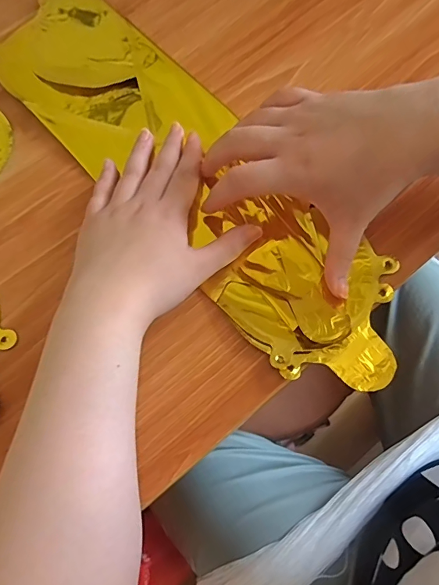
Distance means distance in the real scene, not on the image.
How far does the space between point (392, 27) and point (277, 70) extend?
0.114 meters

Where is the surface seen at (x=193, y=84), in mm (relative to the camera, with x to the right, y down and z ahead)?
(-20, -174, 378)

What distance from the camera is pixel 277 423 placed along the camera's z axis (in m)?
0.577

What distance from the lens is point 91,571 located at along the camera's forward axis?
0.228 metres

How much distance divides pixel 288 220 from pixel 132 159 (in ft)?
0.439

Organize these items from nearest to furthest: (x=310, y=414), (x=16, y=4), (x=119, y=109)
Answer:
(x=119, y=109) < (x=16, y=4) < (x=310, y=414)

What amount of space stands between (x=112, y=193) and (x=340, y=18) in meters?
0.262

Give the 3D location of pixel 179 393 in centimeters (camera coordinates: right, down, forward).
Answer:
(-2.8, 7.2, 30.5)

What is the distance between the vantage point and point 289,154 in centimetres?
28.7

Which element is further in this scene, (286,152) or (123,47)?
(123,47)

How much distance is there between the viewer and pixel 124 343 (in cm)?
26.9

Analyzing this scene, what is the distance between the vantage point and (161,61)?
1.266ft

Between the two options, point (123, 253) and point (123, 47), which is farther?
point (123, 47)

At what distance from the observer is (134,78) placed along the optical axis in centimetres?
38.6

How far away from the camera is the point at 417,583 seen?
0.270m

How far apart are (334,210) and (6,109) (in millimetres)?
289

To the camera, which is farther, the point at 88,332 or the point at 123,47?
the point at 123,47

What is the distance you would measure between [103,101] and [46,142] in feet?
0.191

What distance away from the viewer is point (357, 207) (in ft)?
0.946

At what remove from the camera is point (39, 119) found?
0.376 meters

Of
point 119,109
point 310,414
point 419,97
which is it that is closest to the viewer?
point 419,97

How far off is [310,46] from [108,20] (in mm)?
179

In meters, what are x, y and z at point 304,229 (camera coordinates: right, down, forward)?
(0.067, -0.048, 0.333)
